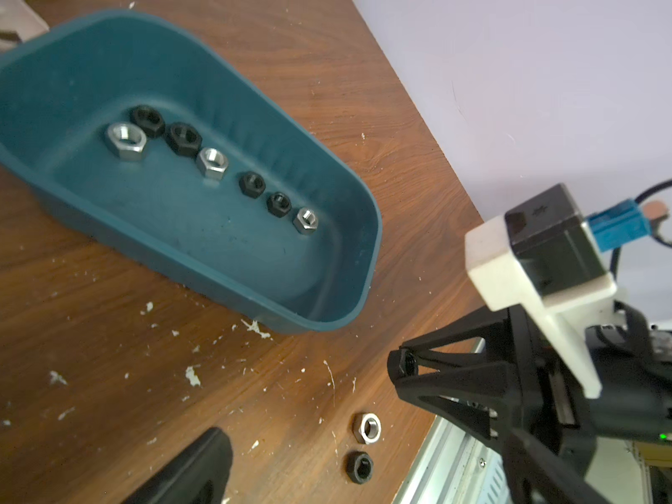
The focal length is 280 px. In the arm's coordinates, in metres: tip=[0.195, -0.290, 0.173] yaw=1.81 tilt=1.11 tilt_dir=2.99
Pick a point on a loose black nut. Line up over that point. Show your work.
Loose black nut: pixel (360, 467)
Going straight down, the gripper lands at: (231, 438)
Error right in the image ≈ 0.115 m
Error up in the image ≈ -0.021 m
Image right, in the arm's axes = (cos(yaw), sin(yaw)) = (cos(1.81), sin(1.81)) = (-0.237, 0.972)
Image up, in the arm's axes = (-sin(yaw), cos(yaw)) = (-0.972, -0.237)
Move = error right · image right + error up · image up = 0.115 · (-0.237, 0.972) + (-0.021) · (-0.972, -0.237) = (-0.007, 0.117) m
New position = tip + move = (0.195, -0.290) + (-0.007, 0.117) = (0.188, -0.173) m
Distance to move = √((-0.007)² + 0.117²) = 0.117 m
Lined up already (within 0.02 m)? 0.117 ≥ 0.02, so no
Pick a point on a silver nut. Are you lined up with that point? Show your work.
Silver nut: pixel (368, 427)
Going straight down, the gripper lands at: (231, 438)
Error right in the image ≈ 0.125 m
Error up in the image ≈ 0.009 m
Image right, in the arm's axes = (cos(yaw), sin(yaw)) = (cos(1.81), sin(1.81)) = (-0.237, 0.972)
Image up, in the arm's axes = (-sin(yaw), cos(yaw)) = (-0.972, -0.237)
Move = error right · image right + error up · image up = 0.125 · (-0.237, 0.972) + 0.009 · (-0.972, -0.237) = (-0.038, 0.119) m
New position = tip + move = (0.195, -0.290) + (-0.038, 0.119) = (0.157, -0.171) m
Distance to move = √((-0.038)² + 0.119²) = 0.125 m
Lined up (within 0.02 m)? 0.125 ≥ 0.02, so no
